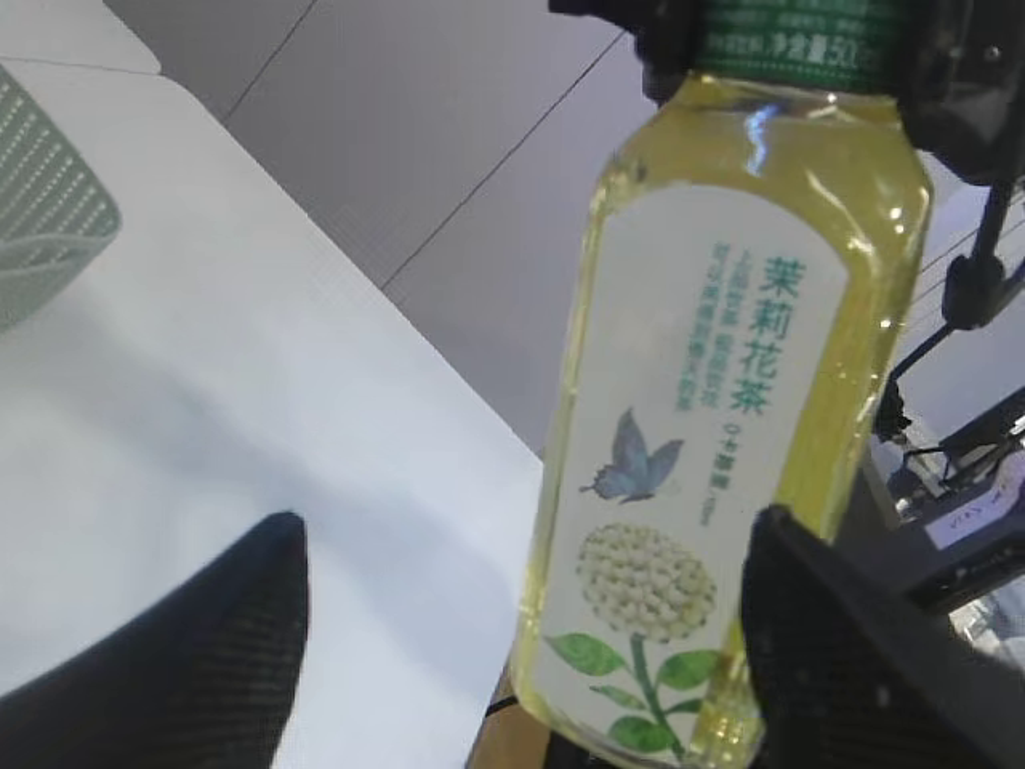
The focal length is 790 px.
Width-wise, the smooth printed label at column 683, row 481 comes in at 3.7 cm.
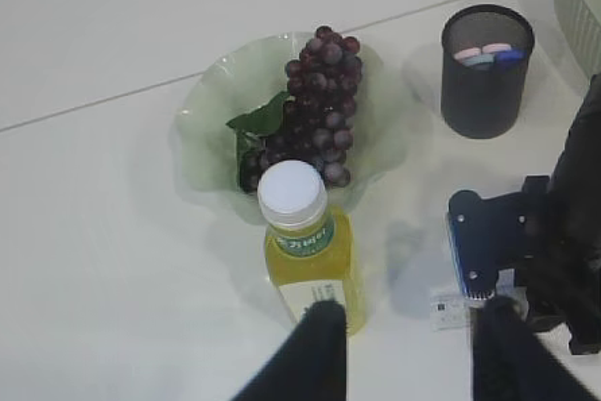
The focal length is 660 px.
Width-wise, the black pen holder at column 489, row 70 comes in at 7.5 cm.
